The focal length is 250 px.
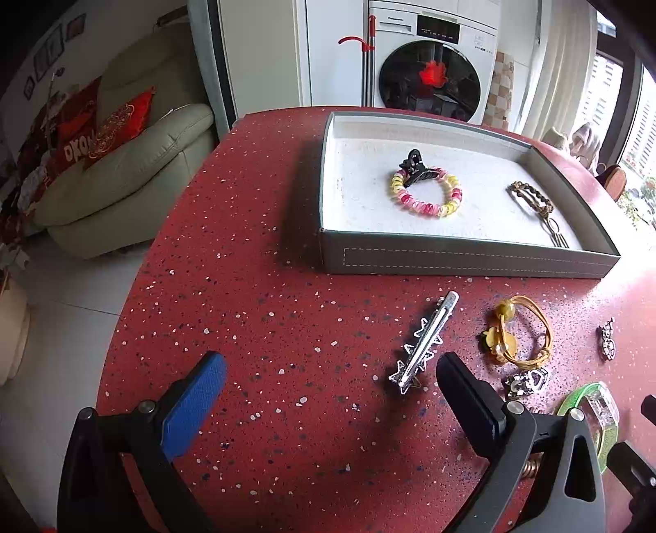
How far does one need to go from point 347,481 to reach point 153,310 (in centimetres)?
16.4

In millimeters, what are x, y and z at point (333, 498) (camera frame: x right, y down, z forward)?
(1, 102, 86)

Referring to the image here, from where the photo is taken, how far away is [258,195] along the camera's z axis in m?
0.215

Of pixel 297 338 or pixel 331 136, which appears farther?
pixel 331 136

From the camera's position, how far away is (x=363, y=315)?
142 mm

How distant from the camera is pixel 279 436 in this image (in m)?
0.105

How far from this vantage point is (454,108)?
0.905 m

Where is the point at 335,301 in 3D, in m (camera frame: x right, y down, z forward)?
(0.003, 0.012, 0.148)

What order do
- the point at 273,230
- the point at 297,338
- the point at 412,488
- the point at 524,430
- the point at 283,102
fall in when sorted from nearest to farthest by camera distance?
1. the point at 524,430
2. the point at 412,488
3. the point at 297,338
4. the point at 273,230
5. the point at 283,102

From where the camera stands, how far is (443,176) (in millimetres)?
206

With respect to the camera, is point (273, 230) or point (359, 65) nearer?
point (273, 230)

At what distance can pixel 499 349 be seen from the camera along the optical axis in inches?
4.58

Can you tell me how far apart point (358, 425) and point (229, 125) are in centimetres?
108.3

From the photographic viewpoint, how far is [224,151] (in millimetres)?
281

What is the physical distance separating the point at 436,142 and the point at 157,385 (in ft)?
1.204

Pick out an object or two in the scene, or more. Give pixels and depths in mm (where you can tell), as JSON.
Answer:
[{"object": "grey tray", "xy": [463, 263], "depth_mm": 141}, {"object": "washing machine", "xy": [431, 78], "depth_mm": 806}, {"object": "cream sofa", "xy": [123, 172]}, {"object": "heart pendant", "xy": [607, 340]}, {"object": "green bangle", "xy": [591, 410]}, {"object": "yellow cord tie", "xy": [517, 332]}]

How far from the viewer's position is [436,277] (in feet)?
0.507

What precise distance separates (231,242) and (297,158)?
13.2 centimetres
